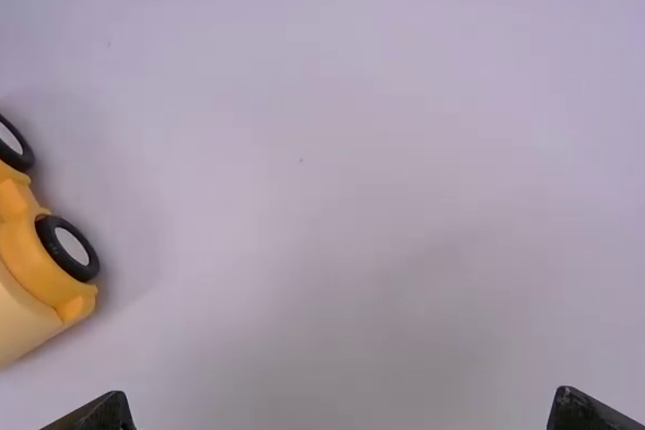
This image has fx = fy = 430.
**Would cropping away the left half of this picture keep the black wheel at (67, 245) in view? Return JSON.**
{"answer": "no"}

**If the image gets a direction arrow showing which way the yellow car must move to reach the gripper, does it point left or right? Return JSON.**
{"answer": "right"}

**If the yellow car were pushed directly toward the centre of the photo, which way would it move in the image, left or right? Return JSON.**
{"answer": "right"}

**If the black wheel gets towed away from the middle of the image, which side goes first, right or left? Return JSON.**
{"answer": "left"}

